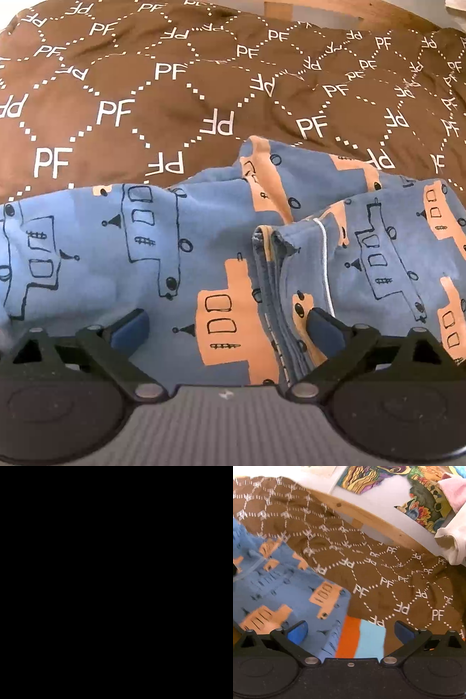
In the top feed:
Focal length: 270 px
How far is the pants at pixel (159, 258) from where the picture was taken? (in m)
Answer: 0.158 meters
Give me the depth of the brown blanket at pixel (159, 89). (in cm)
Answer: 21.4 centimeters
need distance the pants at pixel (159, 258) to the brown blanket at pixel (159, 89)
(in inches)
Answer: 6.3 inches
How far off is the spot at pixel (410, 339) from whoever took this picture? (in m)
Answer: 0.069 meters
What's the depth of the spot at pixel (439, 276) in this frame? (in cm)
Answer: 16.0 centimeters
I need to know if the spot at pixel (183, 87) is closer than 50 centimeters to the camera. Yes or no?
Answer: Yes
